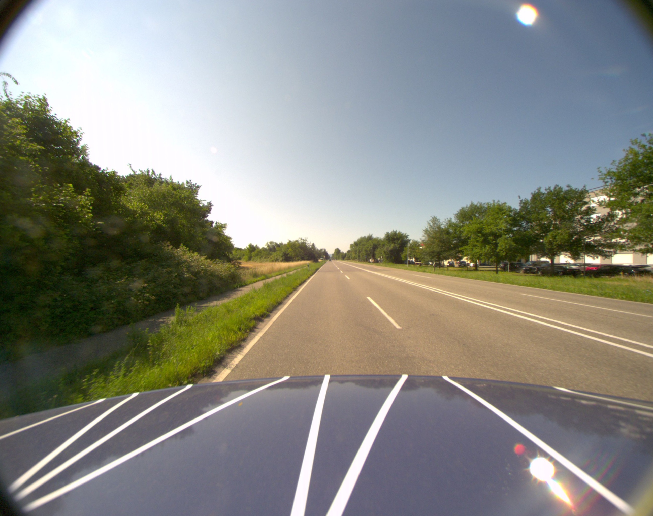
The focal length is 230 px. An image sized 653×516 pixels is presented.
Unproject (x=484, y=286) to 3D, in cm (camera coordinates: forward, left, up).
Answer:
(1409, -965, -160)

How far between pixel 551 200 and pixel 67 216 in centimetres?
3792

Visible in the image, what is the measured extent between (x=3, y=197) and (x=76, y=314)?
3022 mm

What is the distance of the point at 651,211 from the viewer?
12149mm

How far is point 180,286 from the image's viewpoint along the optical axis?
354 inches

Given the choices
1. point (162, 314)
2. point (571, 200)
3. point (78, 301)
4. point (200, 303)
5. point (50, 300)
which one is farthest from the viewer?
point (571, 200)

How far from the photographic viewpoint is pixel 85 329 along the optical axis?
5.27m

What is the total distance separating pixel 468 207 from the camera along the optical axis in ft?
135

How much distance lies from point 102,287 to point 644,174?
27484 millimetres

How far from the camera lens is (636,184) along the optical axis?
45.6ft

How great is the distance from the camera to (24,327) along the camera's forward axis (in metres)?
4.69

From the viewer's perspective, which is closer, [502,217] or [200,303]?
[200,303]

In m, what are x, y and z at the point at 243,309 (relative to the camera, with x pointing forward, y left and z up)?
(6.88, 2.54, -1.47)

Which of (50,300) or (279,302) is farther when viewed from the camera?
(279,302)

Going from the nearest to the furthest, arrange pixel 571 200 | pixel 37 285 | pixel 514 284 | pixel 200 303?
pixel 37 285 → pixel 200 303 → pixel 514 284 → pixel 571 200

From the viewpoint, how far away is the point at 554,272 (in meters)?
27.8

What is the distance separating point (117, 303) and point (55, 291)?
48.3 inches

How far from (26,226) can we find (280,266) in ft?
87.5

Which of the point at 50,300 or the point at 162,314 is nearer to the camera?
the point at 50,300

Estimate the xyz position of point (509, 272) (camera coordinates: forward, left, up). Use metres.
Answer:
(34.82, -27.64, -1.75)

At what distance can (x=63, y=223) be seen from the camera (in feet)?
20.7

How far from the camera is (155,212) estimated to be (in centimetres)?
2025

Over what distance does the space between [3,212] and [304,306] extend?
7070mm
